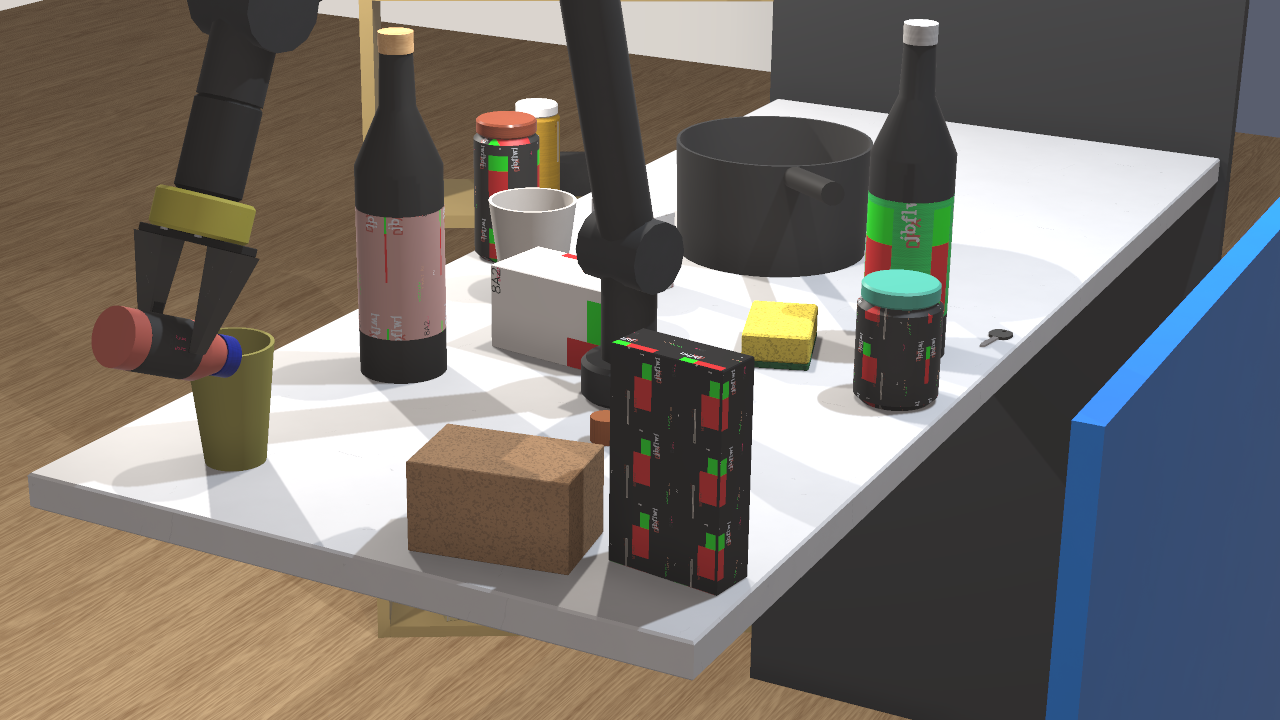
- How long would a straight line from the box at pixel (505, 498) to pixel (748, 179) be (meters)? Number only.
= 0.70
- Identify whichever of the bottle at pixel (400, 230) and the box at pixel (505, 498) lies farther from the camera.
= bottle
- Give the 3D distance separating pixel (6, 351) and the cup at pixel (237, 405). (Unit: meters) Number only.
= 2.88
- For the cup at pixel (237, 405) and pixel (6, 351), which is farther from the camera?
= pixel (6, 351)
